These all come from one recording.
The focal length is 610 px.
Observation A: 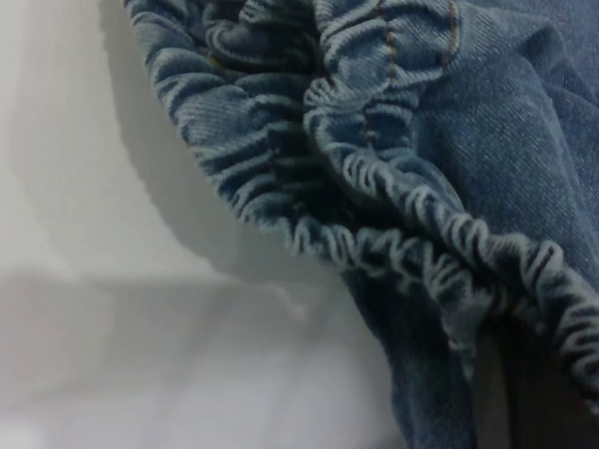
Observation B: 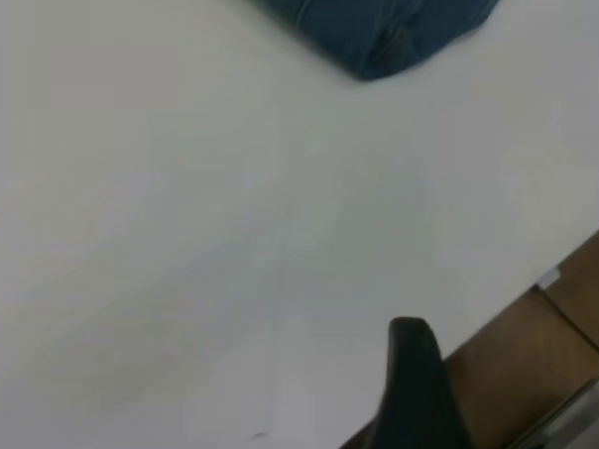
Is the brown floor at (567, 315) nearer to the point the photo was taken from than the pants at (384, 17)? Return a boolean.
False
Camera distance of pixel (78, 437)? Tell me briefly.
The camera is 14.6 in from pixel (78, 437).
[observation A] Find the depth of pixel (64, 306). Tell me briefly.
Approximately 5.7 in.
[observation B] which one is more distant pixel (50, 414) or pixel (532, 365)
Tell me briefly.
That would be pixel (532, 365).
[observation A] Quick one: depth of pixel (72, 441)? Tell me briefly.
Maybe 5.5 in.
